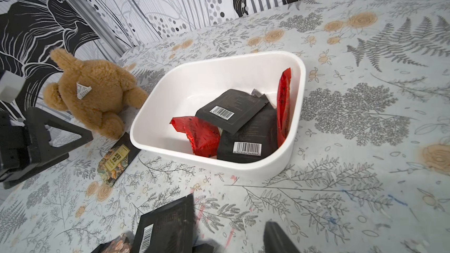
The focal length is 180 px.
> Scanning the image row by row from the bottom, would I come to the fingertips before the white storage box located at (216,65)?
Yes
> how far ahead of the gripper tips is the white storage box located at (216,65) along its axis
Approx. 0.245 m
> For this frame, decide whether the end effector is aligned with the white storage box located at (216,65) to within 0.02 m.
No
